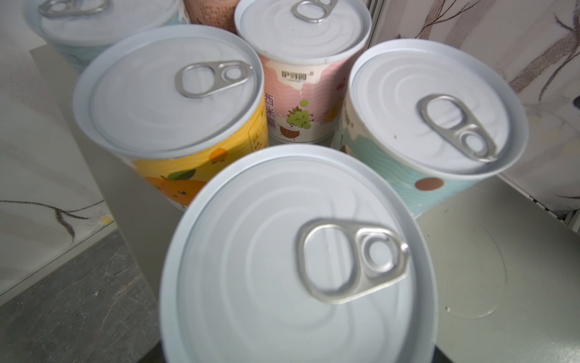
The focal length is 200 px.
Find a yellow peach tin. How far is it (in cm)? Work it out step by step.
Position in the image: (168, 97)
Edges: (114, 154), (251, 48)
Size in the image = sqrt((251 - 114)**2 + (154 - 48)**2) = 173 px
Real size ~ 7.2 cm
Depth = focal length * real size / size in the image = 200 * 7.2 / 173 = 8.3 cm
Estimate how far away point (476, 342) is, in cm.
10.2
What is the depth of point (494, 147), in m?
0.08
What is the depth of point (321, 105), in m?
0.12
